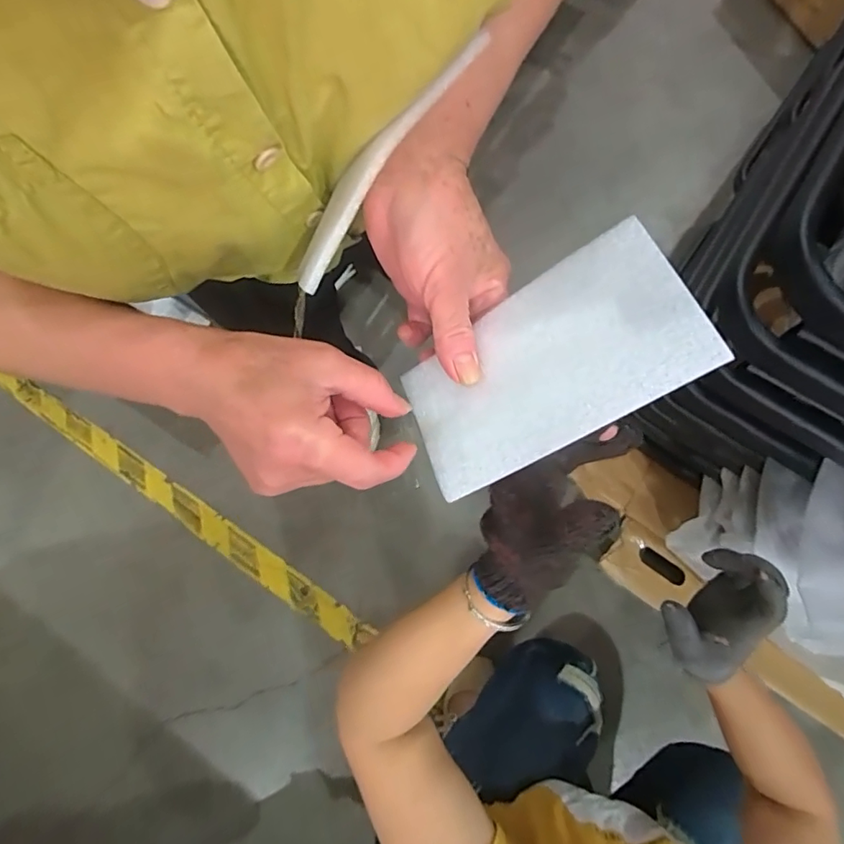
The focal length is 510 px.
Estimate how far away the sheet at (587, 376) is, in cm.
24.7
